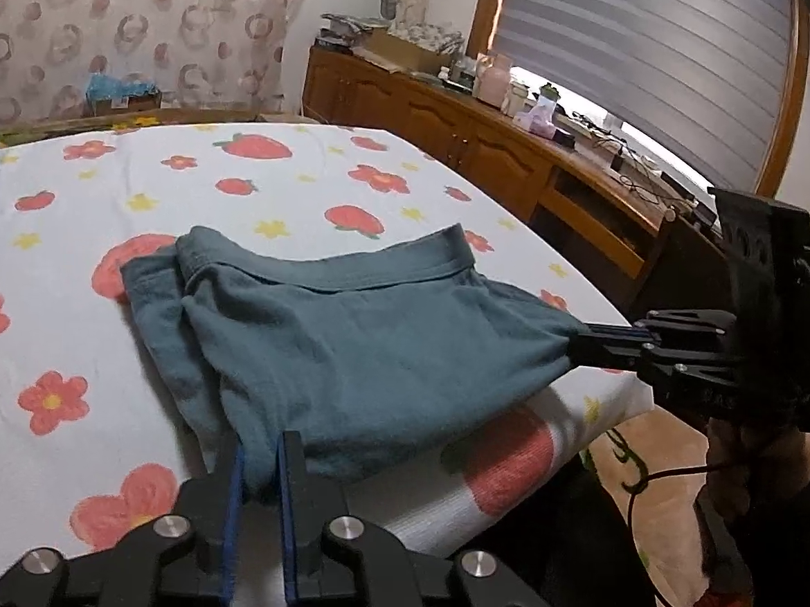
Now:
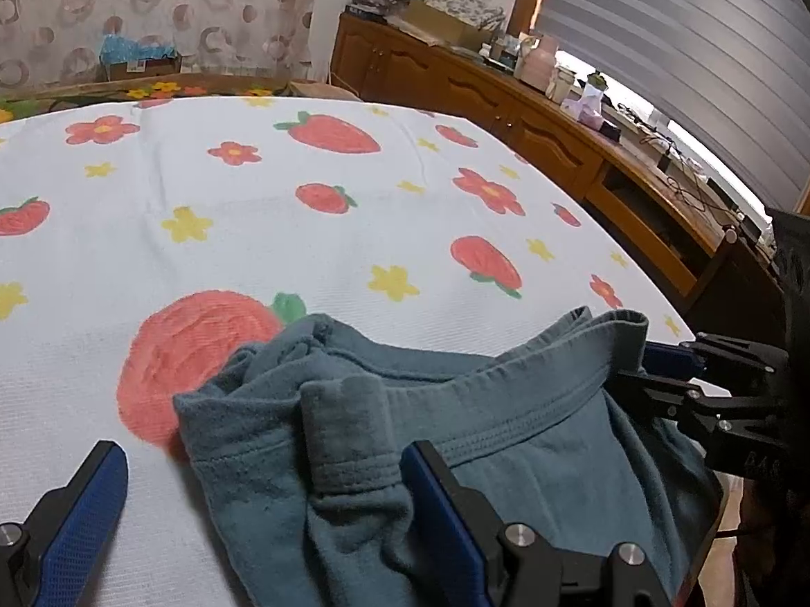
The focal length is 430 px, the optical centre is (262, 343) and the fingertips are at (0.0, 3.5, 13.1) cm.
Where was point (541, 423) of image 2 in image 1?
[355, 285]
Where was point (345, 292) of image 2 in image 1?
[236, 233]
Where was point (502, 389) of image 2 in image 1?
[325, 271]
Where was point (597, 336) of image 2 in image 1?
[417, 246]
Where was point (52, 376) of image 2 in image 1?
[56, 273]
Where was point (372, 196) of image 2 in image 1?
[273, 185]
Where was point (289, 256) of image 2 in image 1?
[204, 217]
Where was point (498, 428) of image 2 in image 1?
[314, 281]
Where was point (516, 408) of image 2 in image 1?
[332, 275]
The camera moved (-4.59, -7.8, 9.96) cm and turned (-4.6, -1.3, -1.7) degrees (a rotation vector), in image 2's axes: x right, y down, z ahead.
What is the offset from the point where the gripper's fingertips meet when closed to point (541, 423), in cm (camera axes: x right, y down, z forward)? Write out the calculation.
Same point in image 1: (355, 285)
Lens distortion: too large to triangulate
Estimated depth ≈ 14.3 cm
Right of the camera ≈ 11.1 cm
Down from the camera ≈ 3.2 cm
From the fingertips = (right, down, depth) − fingertips = (11.1, 3.2, 14.3) − (0.0, 3.5, 13.1) = (11.1, -0.3, 1.2) cm
Between the fingers? no
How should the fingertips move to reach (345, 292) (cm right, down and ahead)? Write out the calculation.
Same point in image 1: (236, 233)
Lens distortion: small
Corrected for the turn = (236, 233) rotated by (4.6, 1.3, 1.7) degrees = (249, 195)
Shift in y = 195 − 292 = -97 px
Pixels from centre = 195 − 343 = -148 px
Depth = (focal length × move down − pixels from centre × move ahead) ÷ shift = (430 × (-7.8) − (-148) × 9.96) ÷ (-97) = (-3354 − (-1474.08)) ÷ (-97) = -1879.92 ÷ (-97) = 19.4 cm
Right of the camera = (x − centre x) × depth ÷ focal length = (345 − 262) × 19.4 ÷ 430 = 3.7 cm
Down from the camera = (y − centre y) × depth ÷ focal length = (292 − 343) × 19.4 ÷ 430 = -2.3 cm
From the fingertips = (right, down, depth) − fingertips = (3.7, -2.3, 19.4) − (0.0, 3.5, 13.1) = (3.7, -5.8, 6.3) cm
Between the fingers? no
